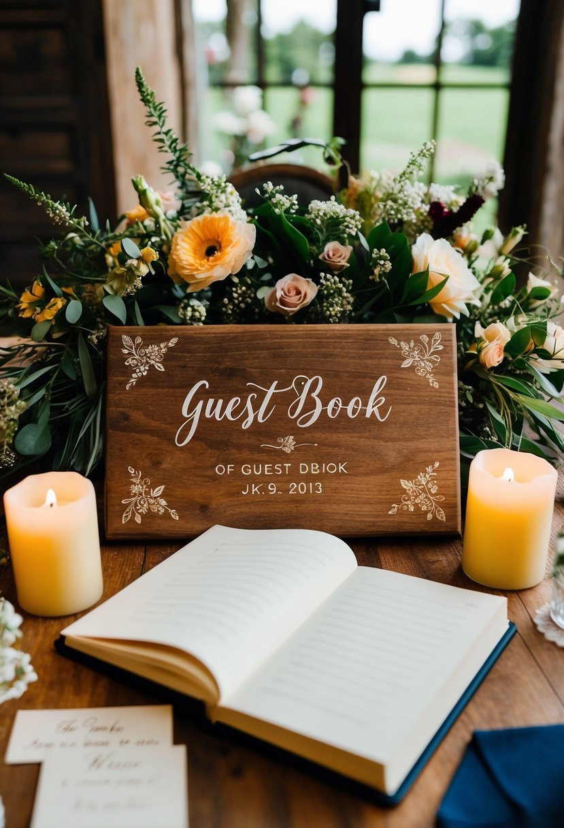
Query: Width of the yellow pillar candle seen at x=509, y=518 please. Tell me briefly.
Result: About 6.5 centimetres, judging by the image.
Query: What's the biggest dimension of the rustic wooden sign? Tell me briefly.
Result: It measures roughly 29.7 centimetres.
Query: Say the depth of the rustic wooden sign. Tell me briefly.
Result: I'd estimate 94.0 centimetres.
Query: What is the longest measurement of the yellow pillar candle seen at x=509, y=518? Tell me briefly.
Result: 10.7 centimetres or so.
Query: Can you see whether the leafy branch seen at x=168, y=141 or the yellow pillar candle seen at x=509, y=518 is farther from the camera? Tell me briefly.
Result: The leafy branch is further away.
